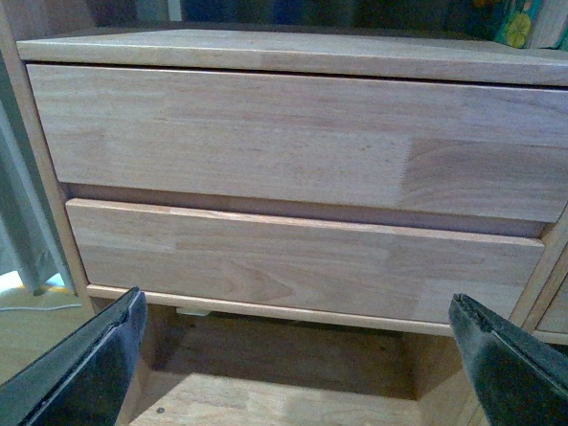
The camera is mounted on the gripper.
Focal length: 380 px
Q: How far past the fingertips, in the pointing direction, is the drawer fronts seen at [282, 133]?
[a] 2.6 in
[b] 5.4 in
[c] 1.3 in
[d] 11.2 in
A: d
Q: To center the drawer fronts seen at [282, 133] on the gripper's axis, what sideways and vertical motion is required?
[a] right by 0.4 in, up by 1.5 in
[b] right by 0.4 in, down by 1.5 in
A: b
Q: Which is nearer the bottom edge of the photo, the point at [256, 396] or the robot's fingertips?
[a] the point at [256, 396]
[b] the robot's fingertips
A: a
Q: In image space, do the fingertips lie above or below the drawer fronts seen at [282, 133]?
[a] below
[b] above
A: a
